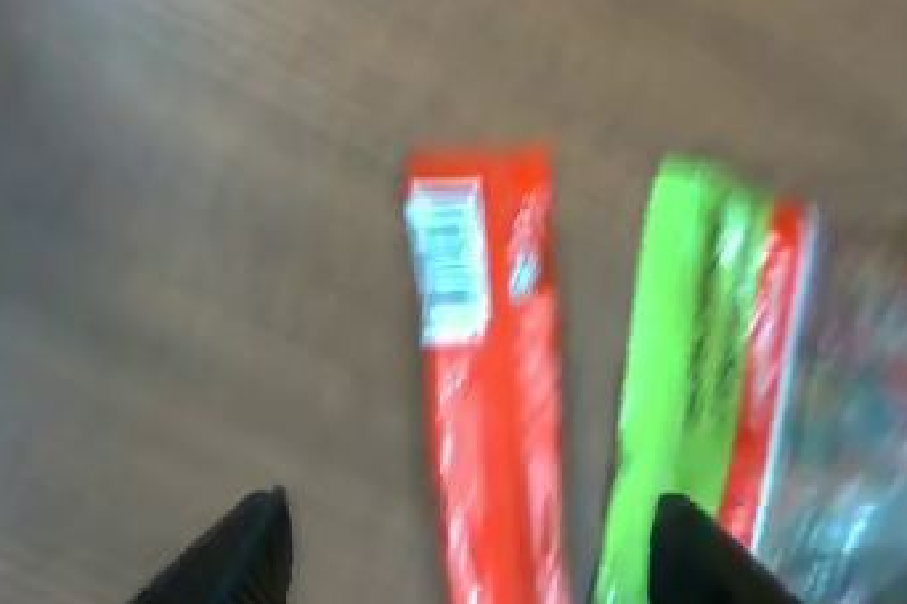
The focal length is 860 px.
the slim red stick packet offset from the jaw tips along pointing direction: 4 in
